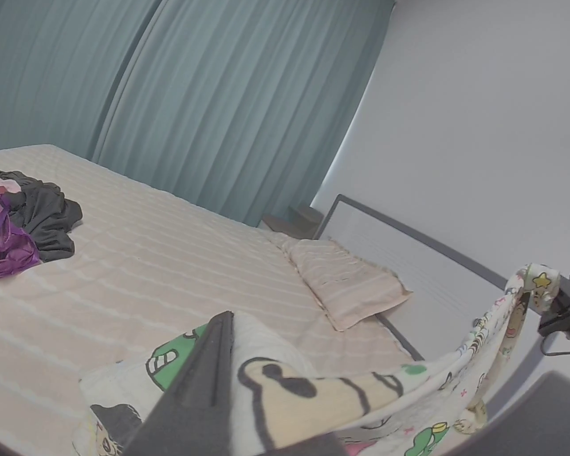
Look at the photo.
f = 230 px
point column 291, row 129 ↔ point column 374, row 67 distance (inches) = 39.4
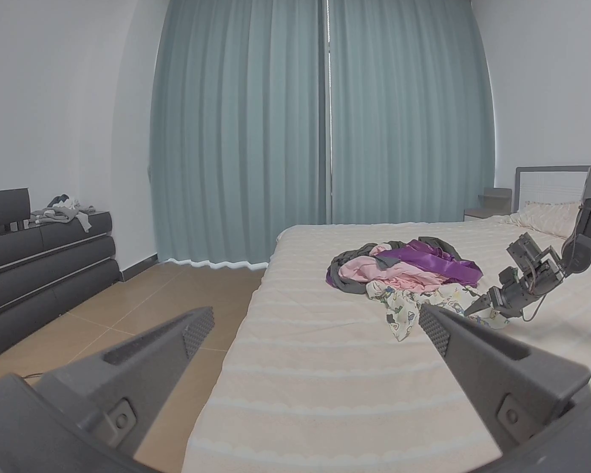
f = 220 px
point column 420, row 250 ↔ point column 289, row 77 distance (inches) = 65.7
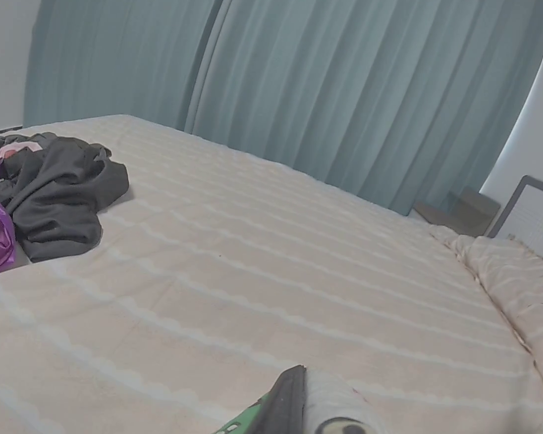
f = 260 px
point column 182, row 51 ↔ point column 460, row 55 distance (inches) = 59.0
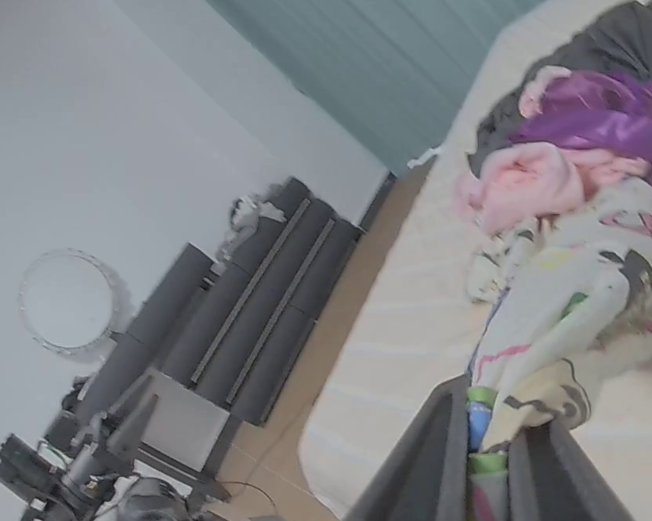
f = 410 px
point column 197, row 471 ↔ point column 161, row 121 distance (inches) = 73.8
